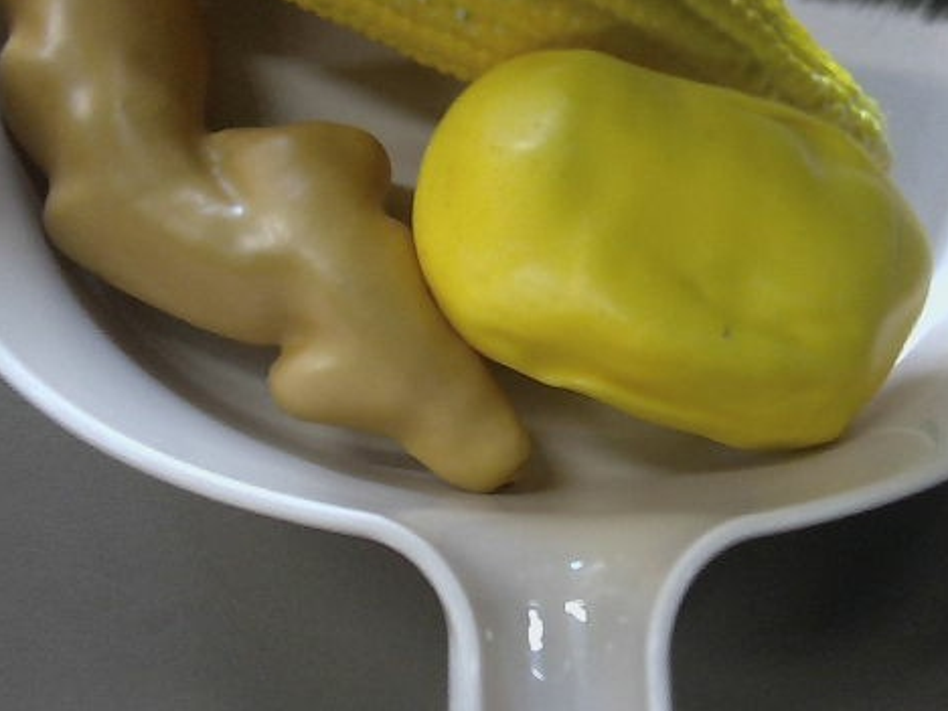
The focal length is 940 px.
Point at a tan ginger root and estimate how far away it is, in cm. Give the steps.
Pixel: (254, 233)
Edge pixels: (171, 312), (342, 126)
Size in the image = √((342 − 171)² + (312 − 126)²) = 253 px
True size ≈ 4.5 cm
Depth = focal length × true size / size in the image = 940 × 4.5 / 253 = 16.7 cm
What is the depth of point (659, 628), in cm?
12.6
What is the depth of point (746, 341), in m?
0.149
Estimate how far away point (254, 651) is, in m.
0.201
